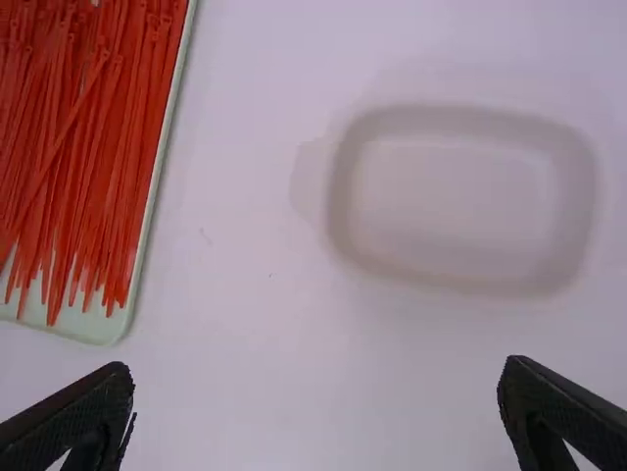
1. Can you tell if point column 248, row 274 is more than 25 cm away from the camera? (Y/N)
Y.
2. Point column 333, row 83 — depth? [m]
0.334 m.
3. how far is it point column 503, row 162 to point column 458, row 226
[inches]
I get 2.4 in.
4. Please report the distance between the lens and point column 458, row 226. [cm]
It's about 30.4 cm away.
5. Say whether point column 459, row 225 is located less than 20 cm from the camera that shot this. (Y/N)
N.
